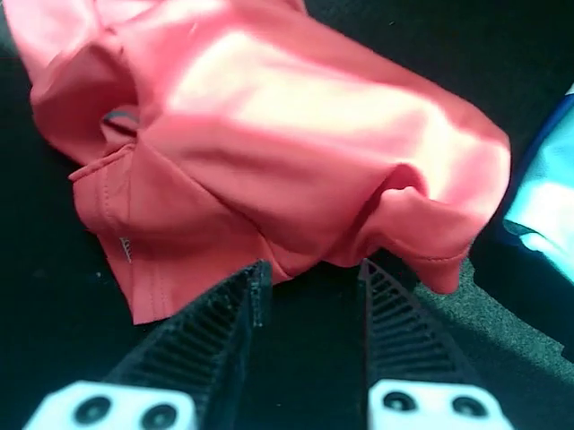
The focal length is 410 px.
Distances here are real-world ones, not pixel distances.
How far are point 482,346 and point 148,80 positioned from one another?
25.6 centimetres

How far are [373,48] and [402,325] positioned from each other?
0.654 ft

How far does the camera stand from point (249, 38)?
0.673 ft

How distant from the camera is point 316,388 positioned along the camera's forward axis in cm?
26.4

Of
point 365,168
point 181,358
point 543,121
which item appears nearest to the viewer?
point 181,358

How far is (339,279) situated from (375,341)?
17.0cm

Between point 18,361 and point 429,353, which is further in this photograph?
point 18,361

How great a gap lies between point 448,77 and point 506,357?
18.5 centimetres

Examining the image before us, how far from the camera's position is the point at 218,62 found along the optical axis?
8.01 inches

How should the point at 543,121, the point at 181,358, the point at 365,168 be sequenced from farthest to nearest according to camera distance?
the point at 543,121 > the point at 365,168 > the point at 181,358

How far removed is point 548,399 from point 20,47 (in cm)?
39.5

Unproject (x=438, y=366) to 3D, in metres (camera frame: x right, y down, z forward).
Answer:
(0.033, 0.033, 0.087)

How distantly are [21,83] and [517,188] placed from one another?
0.297m

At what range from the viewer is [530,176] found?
0.751ft

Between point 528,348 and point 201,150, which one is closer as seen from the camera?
point 201,150

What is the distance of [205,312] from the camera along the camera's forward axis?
0.349 feet

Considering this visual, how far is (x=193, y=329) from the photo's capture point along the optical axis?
0.100 meters

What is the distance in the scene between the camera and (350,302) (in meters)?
0.263

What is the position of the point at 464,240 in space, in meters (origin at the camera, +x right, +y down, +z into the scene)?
(0.083, 0.014, 0.189)

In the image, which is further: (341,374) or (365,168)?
(341,374)

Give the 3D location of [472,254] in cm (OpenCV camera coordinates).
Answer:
(12.2, 2.9, 26.4)

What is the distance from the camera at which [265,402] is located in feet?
0.868

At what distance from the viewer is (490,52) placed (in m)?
0.256
